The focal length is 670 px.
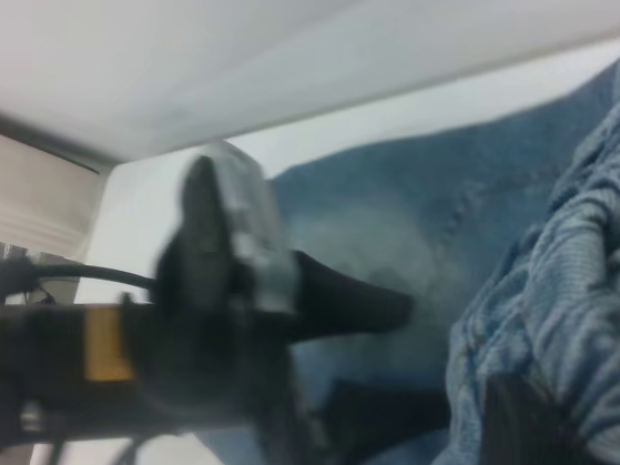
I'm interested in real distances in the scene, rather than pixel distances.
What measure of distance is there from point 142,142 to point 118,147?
0.067 metres

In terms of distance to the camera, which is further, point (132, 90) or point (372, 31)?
point (132, 90)

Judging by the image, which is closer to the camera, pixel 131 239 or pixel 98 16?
pixel 98 16

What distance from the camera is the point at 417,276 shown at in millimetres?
395

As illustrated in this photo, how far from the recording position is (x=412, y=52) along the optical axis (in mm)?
486

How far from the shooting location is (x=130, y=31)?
56.1 cm

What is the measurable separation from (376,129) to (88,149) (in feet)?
1.928

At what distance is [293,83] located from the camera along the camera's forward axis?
1.936 ft

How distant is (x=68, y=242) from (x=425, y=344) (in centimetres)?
73.7

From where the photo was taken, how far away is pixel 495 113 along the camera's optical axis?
41.4cm

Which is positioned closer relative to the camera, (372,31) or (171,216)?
(372,31)

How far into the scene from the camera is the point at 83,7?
20.96 inches

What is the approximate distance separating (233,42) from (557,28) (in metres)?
0.248

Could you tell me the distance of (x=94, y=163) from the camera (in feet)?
3.354

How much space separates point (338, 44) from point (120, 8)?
17.0 centimetres

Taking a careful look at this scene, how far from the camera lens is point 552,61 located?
1.293 feet

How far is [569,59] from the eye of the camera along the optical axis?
0.385 m

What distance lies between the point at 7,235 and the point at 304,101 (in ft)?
1.815

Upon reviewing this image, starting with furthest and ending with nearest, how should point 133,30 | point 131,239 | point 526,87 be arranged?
1. point 131,239
2. point 133,30
3. point 526,87

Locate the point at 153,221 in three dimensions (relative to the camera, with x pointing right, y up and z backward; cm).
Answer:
(-16.9, 1.2, -73.2)

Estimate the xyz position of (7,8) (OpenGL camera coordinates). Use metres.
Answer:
(-0.250, 0.185, -0.565)

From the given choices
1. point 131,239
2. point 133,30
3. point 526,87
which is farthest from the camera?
point 131,239

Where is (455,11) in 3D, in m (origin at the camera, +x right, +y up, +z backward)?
(0.090, 0.137, -0.424)
